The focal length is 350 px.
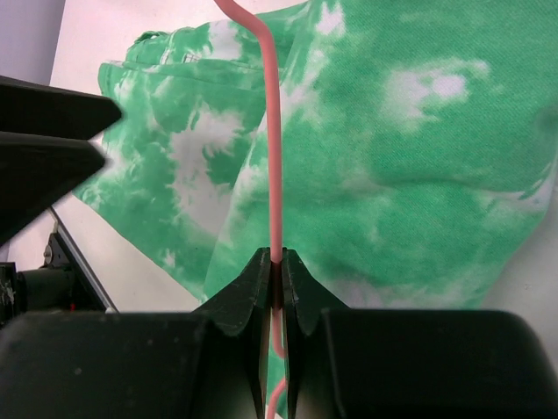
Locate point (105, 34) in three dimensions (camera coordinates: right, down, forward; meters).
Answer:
(-0.227, -0.229, 0.445)

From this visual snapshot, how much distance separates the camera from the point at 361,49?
5.29 inches

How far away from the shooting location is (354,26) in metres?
0.133

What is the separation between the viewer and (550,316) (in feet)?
0.508

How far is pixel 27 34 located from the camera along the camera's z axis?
21.00 inches

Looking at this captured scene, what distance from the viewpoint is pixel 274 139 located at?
123mm

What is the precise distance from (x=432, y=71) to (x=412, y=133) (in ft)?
0.082

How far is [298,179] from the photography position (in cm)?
16.3

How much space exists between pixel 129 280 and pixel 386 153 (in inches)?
13.69

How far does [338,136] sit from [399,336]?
0.125 metres

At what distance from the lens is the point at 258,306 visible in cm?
8.6

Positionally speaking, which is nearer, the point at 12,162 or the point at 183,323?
the point at 183,323

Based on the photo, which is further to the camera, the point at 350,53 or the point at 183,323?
the point at 350,53

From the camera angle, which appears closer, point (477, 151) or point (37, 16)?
point (477, 151)

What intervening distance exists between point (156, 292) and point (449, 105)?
12.68 inches

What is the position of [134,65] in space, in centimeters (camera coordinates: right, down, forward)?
(-13.6, -13.6, 32.2)

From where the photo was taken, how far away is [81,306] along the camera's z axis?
45.9 centimetres
